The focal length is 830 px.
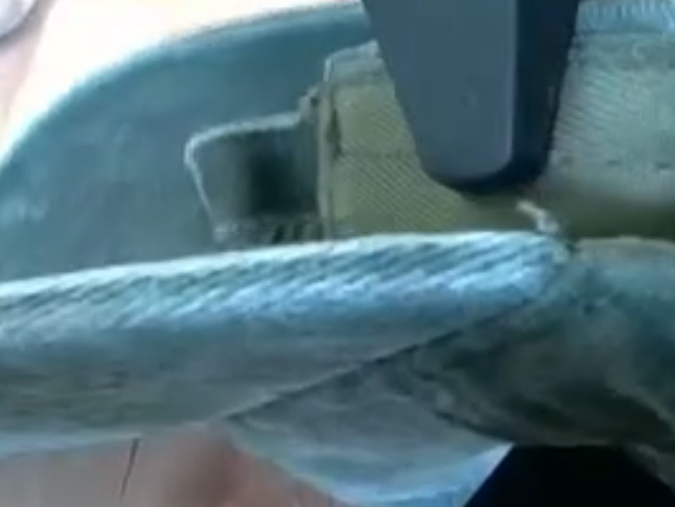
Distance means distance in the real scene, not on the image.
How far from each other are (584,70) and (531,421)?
3.7cm

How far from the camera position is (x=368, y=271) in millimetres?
72

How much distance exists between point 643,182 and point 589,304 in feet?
0.057

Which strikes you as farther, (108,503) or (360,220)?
(108,503)

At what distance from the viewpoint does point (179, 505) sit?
0.182 meters

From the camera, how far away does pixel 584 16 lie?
0.265 ft

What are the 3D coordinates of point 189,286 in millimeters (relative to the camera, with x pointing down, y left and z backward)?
(3, 12, -76)

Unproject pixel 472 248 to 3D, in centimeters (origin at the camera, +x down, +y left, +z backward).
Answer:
(0.0, -1.2, -7.1)

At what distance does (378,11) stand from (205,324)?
0.034 metres

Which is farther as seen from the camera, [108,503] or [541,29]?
[108,503]

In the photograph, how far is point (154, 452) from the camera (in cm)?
19.1

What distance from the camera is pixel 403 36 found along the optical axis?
3.22 inches

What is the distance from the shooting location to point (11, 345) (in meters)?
0.081

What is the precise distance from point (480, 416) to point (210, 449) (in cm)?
11.4

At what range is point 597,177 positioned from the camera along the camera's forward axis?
8.2 cm

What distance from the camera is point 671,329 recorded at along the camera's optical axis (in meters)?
0.069

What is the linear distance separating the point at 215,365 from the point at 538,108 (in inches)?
1.57

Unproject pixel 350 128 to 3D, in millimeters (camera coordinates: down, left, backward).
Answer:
(-14, -2, -97)

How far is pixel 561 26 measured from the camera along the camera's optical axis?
0.078 meters
